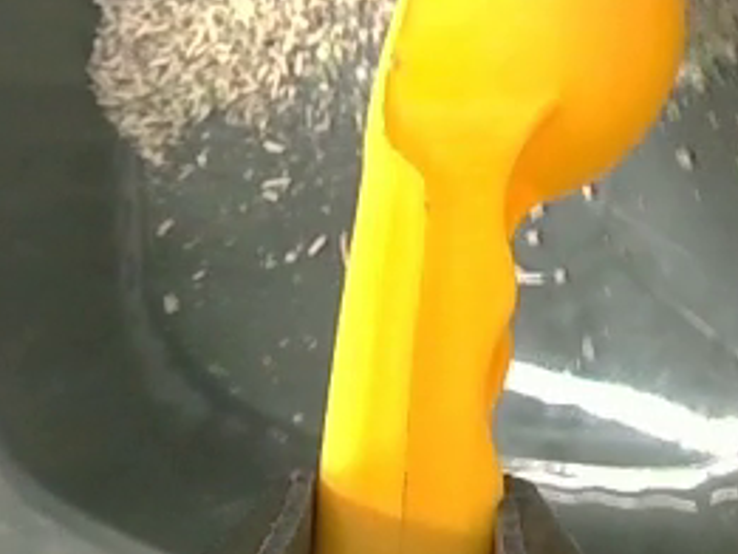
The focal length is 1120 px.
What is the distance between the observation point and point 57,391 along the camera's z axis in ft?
1.096

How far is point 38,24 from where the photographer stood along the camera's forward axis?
336mm

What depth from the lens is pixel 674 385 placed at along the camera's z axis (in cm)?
26.1

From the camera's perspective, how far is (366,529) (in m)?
0.125

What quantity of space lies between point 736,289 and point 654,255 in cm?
2.1

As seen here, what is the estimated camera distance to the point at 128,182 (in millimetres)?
358

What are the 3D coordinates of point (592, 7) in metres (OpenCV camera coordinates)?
(0.032, -0.039, 0.161)

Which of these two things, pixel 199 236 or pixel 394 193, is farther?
pixel 199 236

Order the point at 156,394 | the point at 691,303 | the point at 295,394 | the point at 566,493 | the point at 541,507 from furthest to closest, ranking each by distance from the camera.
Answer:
the point at 156,394 > the point at 295,394 > the point at 566,493 > the point at 691,303 > the point at 541,507

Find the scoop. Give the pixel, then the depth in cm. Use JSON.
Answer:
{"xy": [496, 60], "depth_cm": 15.6}

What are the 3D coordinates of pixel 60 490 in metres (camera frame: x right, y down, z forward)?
(-0.084, 0.059, 0.306)

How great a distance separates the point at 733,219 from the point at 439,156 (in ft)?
0.407

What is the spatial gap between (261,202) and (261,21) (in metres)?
0.051

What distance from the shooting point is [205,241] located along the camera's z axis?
34.7cm

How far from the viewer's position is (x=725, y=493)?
0.838ft

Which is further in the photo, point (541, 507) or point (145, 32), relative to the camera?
point (145, 32)

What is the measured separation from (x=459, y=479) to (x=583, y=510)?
0.523 feet

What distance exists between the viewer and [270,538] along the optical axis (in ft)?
0.378
